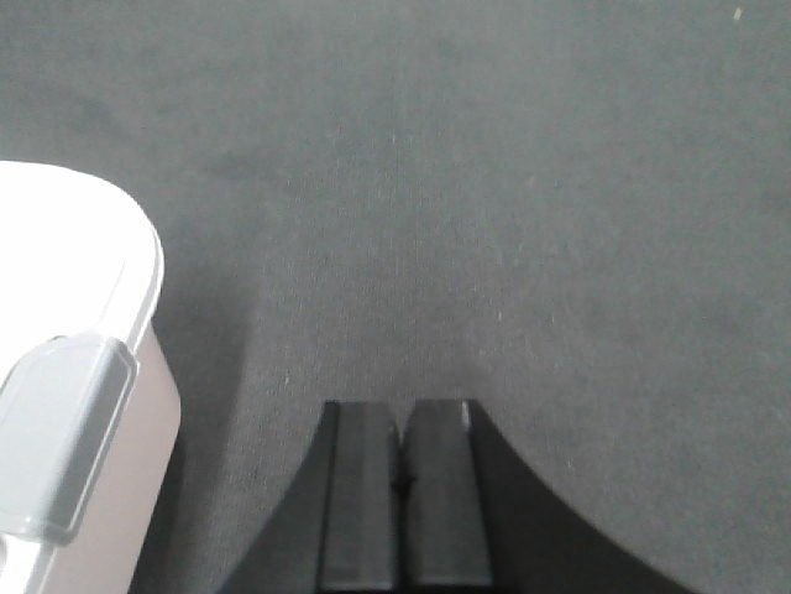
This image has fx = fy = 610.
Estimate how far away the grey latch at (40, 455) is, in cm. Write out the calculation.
Physical span ≈ 6.7 cm
Edges: (11, 532), (86, 335)
Span in pixels = √((86 - 11)² + (532 - 335)²) = 211 px
Distance = focal length · physical span / span in pixels = 610 · 6.7 / 211 = 19.4 cm
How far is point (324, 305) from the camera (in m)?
0.416
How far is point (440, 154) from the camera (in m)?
0.513
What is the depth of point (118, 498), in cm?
26.7
